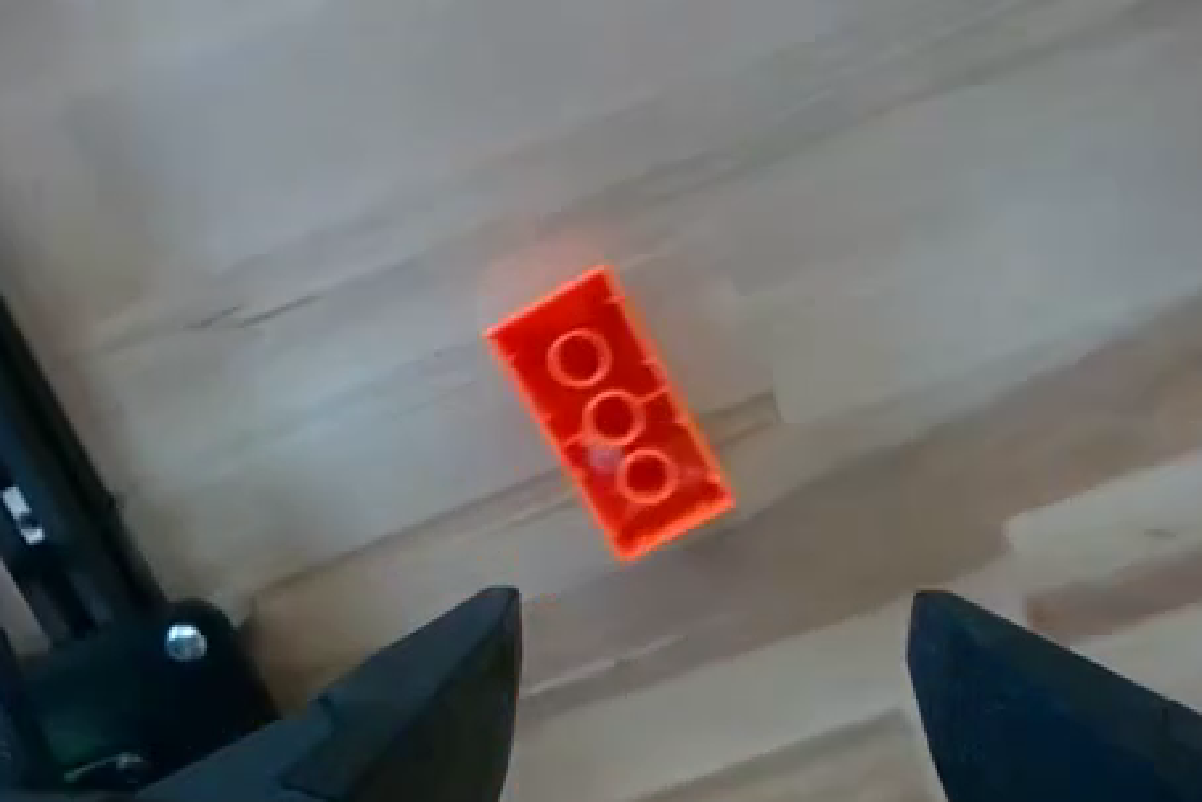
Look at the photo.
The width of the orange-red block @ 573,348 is 3.1 centimetres.
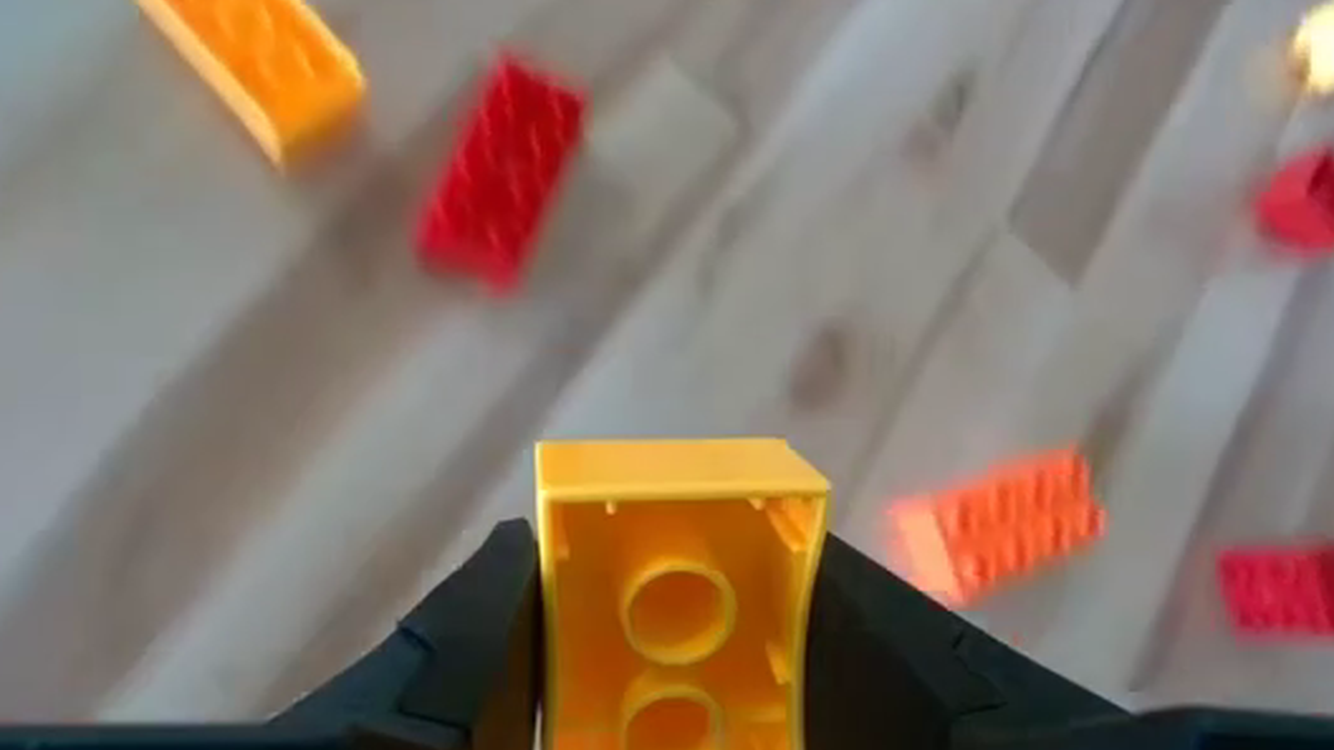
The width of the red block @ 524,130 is 3.0 centimetres.
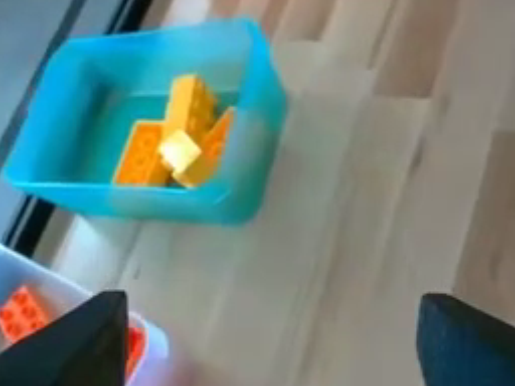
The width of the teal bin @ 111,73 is 13.6 centimetres.
